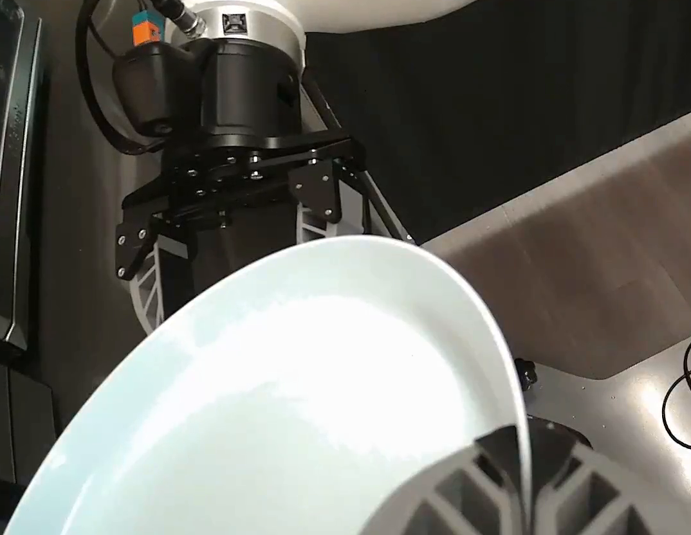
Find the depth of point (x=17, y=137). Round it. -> I'd estimate 59 cm.
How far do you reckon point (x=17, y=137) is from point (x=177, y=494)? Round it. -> ~50 cm
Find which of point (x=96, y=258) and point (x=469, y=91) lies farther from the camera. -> Probably point (x=469, y=91).
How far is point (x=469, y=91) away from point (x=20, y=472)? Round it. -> Around 91 cm, point to point.
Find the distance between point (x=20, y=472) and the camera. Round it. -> Estimated at 42 cm.
